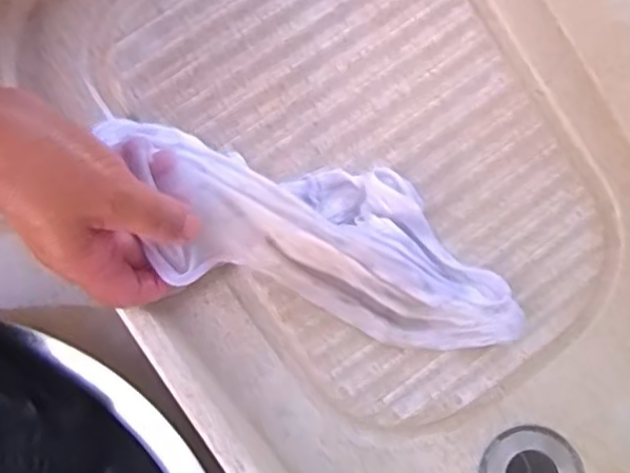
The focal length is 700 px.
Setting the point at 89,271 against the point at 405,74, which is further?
the point at 405,74

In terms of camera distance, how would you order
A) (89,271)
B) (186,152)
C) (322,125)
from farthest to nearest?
(322,125) > (186,152) > (89,271)

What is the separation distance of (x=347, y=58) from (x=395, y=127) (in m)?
0.052

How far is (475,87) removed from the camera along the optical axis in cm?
43.8

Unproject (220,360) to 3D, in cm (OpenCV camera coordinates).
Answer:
(-5.6, 7.4, 41.8)

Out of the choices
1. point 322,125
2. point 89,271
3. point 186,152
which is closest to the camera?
point 89,271

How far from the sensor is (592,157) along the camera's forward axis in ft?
1.477

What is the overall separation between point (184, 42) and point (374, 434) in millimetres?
262

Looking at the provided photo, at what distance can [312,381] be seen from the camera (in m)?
0.425

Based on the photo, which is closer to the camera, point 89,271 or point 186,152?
point 89,271

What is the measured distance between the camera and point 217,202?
381mm

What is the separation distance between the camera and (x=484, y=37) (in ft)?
1.445

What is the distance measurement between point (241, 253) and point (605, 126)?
25.2cm

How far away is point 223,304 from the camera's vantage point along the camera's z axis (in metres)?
0.418

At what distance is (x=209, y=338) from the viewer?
0.417 meters

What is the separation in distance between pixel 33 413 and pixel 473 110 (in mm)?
313

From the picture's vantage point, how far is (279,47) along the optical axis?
420 mm

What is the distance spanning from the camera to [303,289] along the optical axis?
40.5 cm

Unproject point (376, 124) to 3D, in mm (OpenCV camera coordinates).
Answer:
(38, -69, 429)

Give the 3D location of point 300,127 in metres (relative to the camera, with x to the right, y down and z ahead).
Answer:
(-0.009, -0.066, 0.423)

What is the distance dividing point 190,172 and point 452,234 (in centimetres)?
16.7

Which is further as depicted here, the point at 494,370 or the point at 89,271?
the point at 494,370

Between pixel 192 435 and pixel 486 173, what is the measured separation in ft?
0.779
